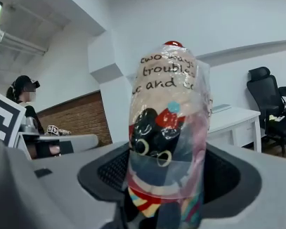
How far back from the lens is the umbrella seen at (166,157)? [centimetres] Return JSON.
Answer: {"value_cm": 7.7}
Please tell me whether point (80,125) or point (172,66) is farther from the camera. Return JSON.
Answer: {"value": "point (80,125)"}
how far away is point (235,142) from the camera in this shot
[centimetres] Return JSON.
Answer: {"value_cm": 114.4}
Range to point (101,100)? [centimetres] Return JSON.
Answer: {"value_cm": 172.5}
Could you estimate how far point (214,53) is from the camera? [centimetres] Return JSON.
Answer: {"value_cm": 99.9}
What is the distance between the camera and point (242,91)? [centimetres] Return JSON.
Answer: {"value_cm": 103.0}
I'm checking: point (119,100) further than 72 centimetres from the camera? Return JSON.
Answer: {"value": true}
